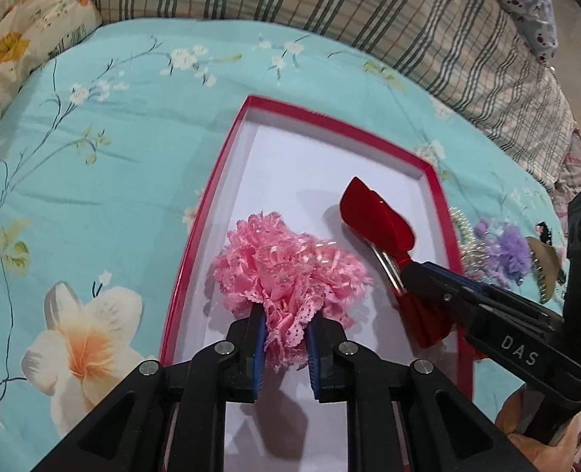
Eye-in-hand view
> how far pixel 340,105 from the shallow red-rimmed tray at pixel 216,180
180 millimetres
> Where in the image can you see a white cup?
No white cup in view, so I can't say.
